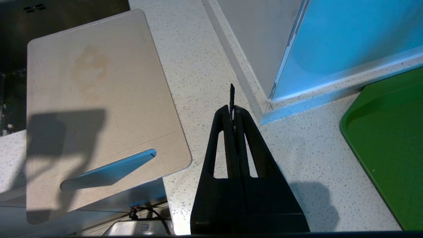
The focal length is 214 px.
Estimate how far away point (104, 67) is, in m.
0.406
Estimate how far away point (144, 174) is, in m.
0.319
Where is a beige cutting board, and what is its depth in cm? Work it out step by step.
Position in the image: (95, 108)
Opposite edges: (26, 134), (168, 87)
Apparent span = sqrt((168 - 26)^2 + (134 - 87)^2) = 150 px
Physical span ≈ 25.0 cm
Depth = focal length * physical span / apparent span = 214 * 25.0 / 150 = 35.7 cm
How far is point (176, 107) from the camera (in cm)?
36.7
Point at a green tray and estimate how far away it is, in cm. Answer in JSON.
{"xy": [390, 142], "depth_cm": 32.3}
